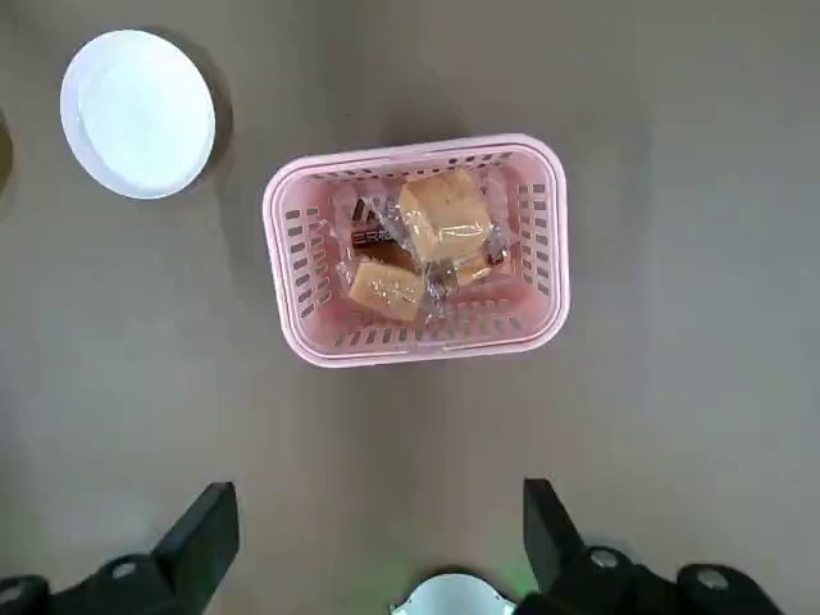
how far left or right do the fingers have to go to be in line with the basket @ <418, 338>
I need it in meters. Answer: right by 0.014 m
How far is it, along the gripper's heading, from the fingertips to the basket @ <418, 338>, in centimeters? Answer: approximately 35.6 cm
